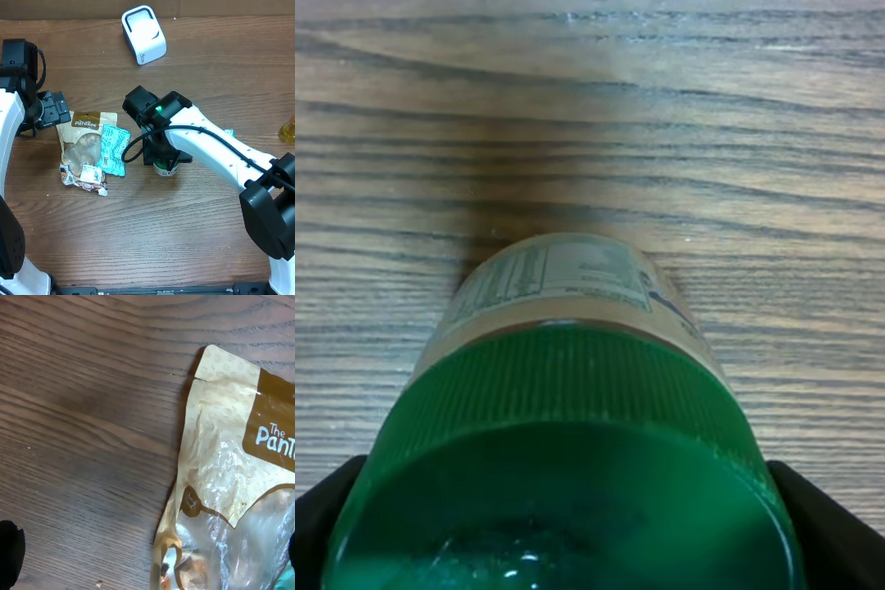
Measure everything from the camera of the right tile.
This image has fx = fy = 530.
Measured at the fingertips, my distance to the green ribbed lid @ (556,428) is 3.9 centimeters.
